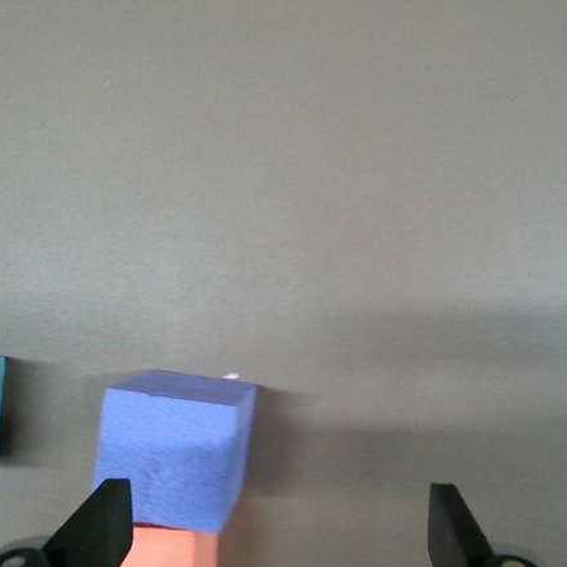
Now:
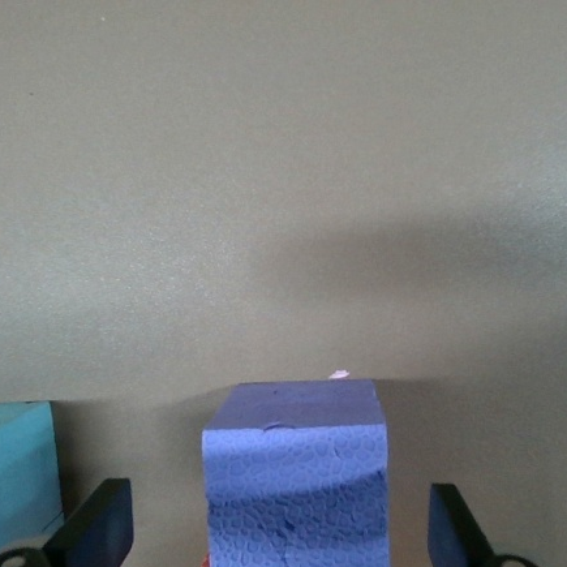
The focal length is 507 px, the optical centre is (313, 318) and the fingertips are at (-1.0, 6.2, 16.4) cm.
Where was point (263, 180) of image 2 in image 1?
[203, 220]
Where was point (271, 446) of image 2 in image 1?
[152, 408]
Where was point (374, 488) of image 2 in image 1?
[220, 451]
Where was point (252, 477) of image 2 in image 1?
[134, 428]
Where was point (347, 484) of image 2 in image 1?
[200, 445]
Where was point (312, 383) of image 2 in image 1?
[208, 378]
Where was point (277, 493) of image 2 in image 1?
[150, 443]
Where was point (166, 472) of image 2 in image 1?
[85, 428]
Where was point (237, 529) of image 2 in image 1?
[117, 465]
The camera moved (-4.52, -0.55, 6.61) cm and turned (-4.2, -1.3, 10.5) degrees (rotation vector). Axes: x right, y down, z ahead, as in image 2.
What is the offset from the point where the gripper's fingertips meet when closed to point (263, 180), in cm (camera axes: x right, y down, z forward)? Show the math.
Same point in image 1: (203, 220)
Lens distortion: small
With the camera's turn undone = (203, 220) rotated by (4.2, 1.3, -10.5) degrees = (194, 203)
Disparity in x = 194 - 263 = -69 px
Pixels from centre = 194 - 313 = -119 px
Depth = (focal length × move right - pixels from centre × move ahead) / disparity = (507 × (-4.52) - (-119) × 6.61) / (-69) = (-2291.64 - (-786.59)) / (-69) = -1505.05 / (-69) = 21.8 cm
Right of the camera = (x - centre x) × depth / focal length = (263 - 313) × 21.8 / 507 = -2.1 cm
Down from the camera = (y - centre y) × depth / focal length = (180 - 318) × 21.8 / 507 = -5.9 cm
Offset = (right, down, depth) - fingertips = (-2.1, -5.9, 21.8) - (-1.0, 6.2, 16.4) = (-1.1, -12.1, 5.4) cm
Would the fingertips close on that exact spot? no
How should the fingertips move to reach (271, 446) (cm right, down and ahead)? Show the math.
Same point in image 1: (152, 408)
Lens distortion: small
With the camera's turn undone = (152, 408) rotated by (4.2, 1.3, -10.5) degrees = (182, 396)
Disparity in x = 182 - 271 = -89 px
Pixels from centre = 182 - 313 = -131 px
Depth = (focal length × move right - pixels from centre × move ahead) / disparity = (507 × (-4.52) - (-131) × 6.61) / (-89) = (-2291.64 - (-865.91)) / (-89) = -1425.73 / (-89) = 16.0 cm
Right of the camera = (x - centre x) × depth / focal length = (271 - 313) × 16.0 / 507 = -1.3 cm
Down from the camera = (y - centre y) × depth / focal length = (446 - 318) × 16.0 / 507 = 4.0 cm
Offset = (right, down, depth) - fingertips = (-1.3, 4.0, 16.0) - (-1.0, 6.2, 16.4) = (-0.3, -2.2, -0.4) cm
Would the fingertips close on that exact spot? no
